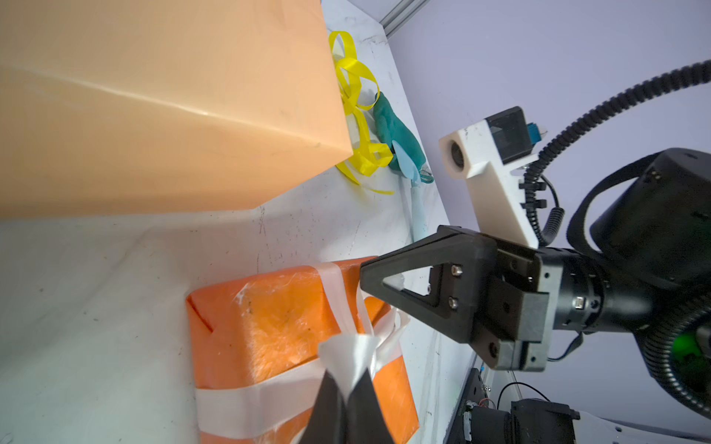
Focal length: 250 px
- By how much should the gripper move forward to bring its tips level with the yellow ribbon located at (376, 151)? [millimeters] Return JSON.
- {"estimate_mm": 345}
- how far in front of the tool tip is the white ribbon located at (238, 413), along the approach
[millimeters] Return JSON.
- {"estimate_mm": 8}
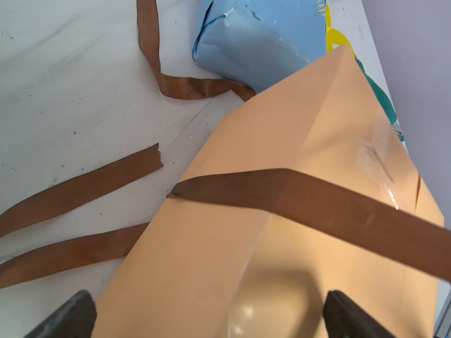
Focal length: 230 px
- By how much should the gripper move forward to bring its tips level with the dark brown ribbon located at (83, 188)? [millimeters] Return JSON.
- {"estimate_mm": 96}
